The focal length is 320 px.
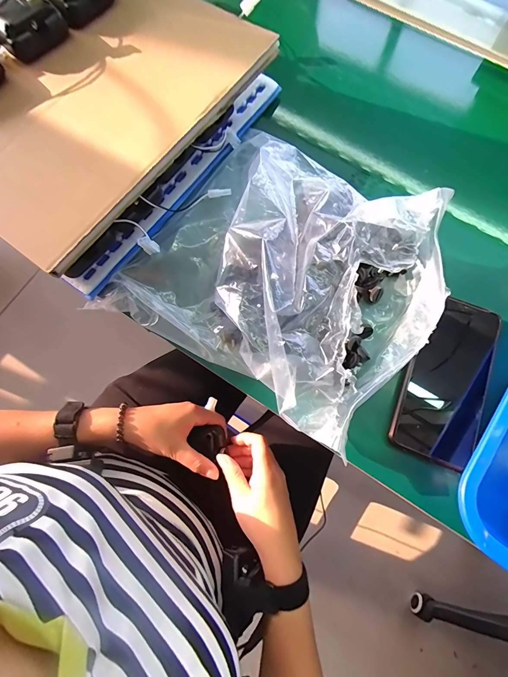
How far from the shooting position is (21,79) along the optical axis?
0.360 metres

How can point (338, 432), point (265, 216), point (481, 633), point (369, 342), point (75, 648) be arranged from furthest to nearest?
point (481, 633) → point (369, 342) → point (265, 216) → point (338, 432) → point (75, 648)

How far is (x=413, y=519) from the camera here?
96.7 centimetres

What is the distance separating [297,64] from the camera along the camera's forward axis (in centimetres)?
42.4

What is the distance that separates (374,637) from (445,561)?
0.965 feet

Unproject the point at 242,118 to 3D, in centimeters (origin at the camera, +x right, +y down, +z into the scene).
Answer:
(-1.4, -26.6, 38.8)

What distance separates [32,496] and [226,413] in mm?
370

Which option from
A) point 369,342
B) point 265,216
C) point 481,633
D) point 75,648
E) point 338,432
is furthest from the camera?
point 481,633

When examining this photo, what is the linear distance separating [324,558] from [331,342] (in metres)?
0.972

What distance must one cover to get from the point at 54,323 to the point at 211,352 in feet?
4.720

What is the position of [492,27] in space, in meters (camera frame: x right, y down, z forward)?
(0.361, -0.470, 0.484)

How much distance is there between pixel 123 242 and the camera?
13.60 inches

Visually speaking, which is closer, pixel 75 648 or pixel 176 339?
pixel 75 648

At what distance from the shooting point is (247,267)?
0.949 feet

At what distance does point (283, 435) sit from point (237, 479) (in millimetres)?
163

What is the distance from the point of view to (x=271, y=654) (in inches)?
12.11

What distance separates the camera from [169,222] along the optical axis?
35.3cm

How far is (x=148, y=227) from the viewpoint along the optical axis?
1.164ft

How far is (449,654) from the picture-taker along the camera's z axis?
0.886 metres

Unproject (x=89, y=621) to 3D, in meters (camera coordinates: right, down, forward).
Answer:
(-0.098, 0.170, 0.192)

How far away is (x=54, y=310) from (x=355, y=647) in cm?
159.3

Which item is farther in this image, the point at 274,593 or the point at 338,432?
the point at 274,593

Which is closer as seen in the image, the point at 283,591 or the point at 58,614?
the point at 58,614
